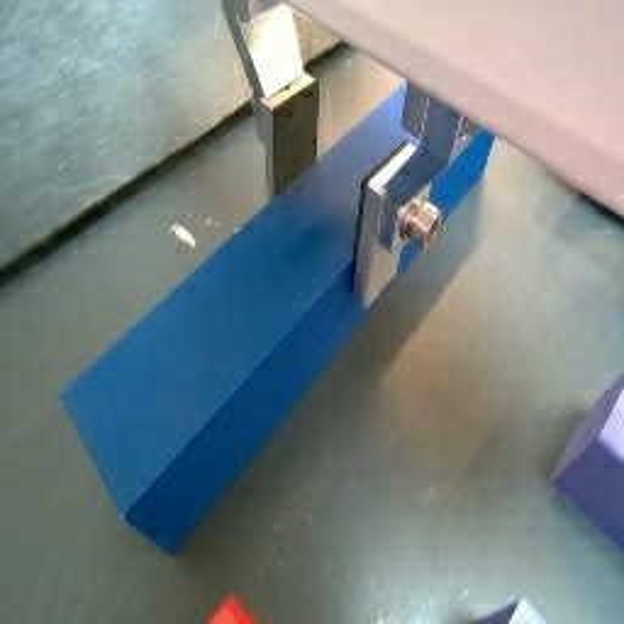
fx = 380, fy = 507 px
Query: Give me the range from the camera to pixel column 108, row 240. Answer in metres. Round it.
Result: 0.19 m
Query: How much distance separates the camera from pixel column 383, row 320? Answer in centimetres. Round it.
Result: 16 cm
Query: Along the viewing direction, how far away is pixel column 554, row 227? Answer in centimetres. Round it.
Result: 18 cm
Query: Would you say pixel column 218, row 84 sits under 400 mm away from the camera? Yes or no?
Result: Yes
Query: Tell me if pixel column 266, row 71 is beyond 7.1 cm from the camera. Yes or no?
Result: Yes
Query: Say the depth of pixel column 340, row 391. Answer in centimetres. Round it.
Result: 15 cm
